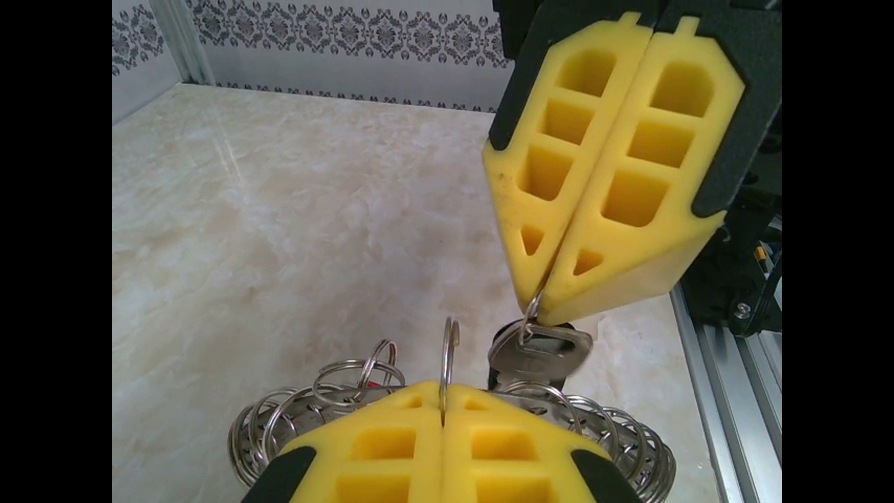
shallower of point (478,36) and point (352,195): Point (352,195)
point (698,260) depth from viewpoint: 14.6 inches
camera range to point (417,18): 23.8 inches
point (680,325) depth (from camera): 13.2 inches
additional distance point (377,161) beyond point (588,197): 16.6 inches
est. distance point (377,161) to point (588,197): 17.6 inches
